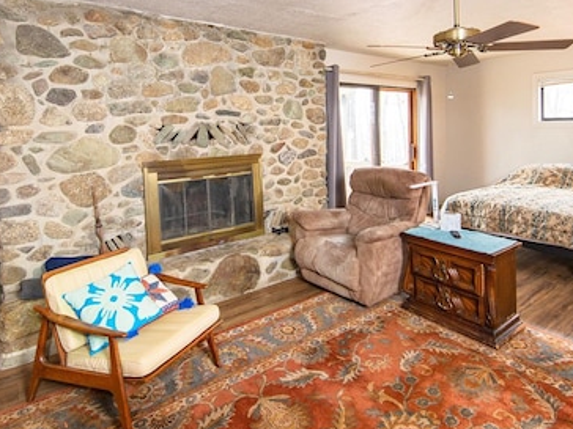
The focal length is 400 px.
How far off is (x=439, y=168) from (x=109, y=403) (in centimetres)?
562

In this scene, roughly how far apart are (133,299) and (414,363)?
5.49ft

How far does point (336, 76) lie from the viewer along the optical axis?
449 centimetres

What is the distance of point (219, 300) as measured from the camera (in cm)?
359

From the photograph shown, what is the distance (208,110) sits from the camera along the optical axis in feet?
12.1

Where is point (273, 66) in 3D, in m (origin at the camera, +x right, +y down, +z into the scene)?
(-0.12, -1.55, 4.02)

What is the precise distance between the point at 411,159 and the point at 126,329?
5.03 m

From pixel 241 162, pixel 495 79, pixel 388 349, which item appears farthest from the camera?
pixel 495 79

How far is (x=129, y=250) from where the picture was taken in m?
2.72

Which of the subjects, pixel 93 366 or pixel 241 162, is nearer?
pixel 93 366

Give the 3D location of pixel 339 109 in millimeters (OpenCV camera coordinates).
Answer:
(646, -1276, 4632)

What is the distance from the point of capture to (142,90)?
3.32m

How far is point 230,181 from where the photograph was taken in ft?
13.0

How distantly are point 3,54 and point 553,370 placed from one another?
13.1 feet

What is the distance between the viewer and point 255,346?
9.41 ft

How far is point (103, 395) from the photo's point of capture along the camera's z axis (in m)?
2.54

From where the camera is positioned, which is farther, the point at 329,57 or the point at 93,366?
the point at 329,57

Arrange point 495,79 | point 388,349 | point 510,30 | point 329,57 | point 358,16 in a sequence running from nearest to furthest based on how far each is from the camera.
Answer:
point 510,30 < point 388,349 < point 358,16 < point 329,57 < point 495,79

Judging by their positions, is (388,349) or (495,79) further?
(495,79)

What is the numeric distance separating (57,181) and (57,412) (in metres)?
1.51

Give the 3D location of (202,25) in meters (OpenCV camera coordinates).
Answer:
(-0.75, -1.73, 3.51)

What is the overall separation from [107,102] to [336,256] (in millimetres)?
2204

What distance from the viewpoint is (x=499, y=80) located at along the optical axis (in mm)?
5545
